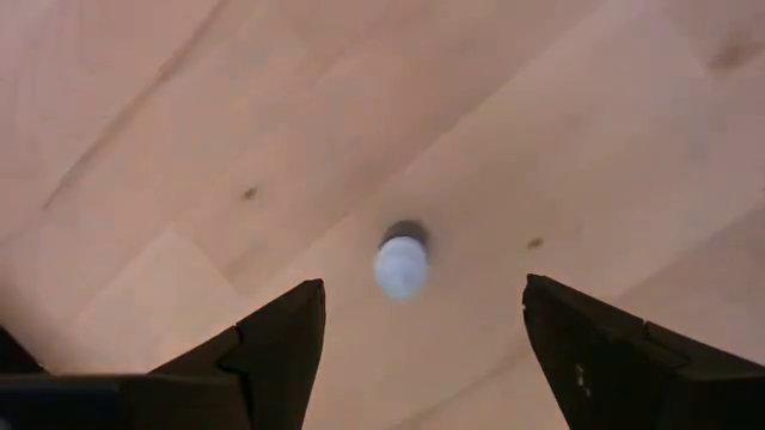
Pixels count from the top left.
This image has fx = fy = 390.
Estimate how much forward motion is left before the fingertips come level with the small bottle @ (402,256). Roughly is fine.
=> 3 centimeters.
